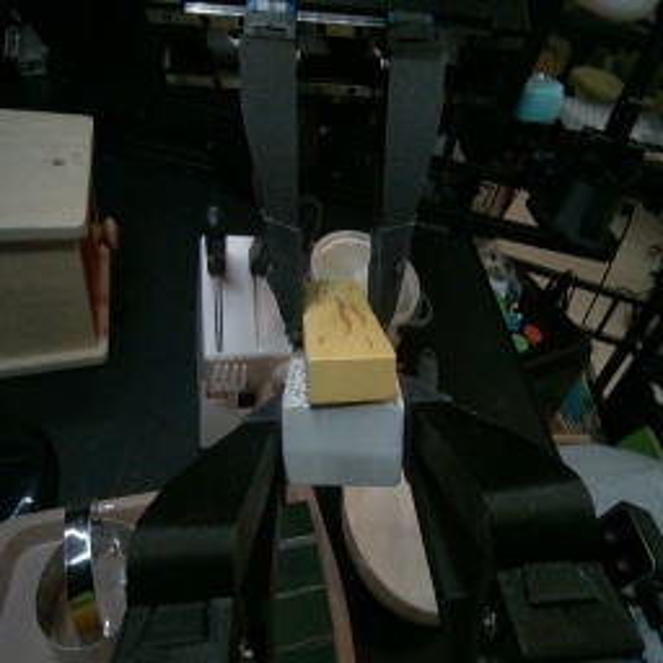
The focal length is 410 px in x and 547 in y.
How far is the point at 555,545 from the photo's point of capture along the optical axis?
72mm

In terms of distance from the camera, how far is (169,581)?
6.8cm

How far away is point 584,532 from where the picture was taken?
0.072 meters

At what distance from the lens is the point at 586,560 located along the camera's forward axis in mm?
72
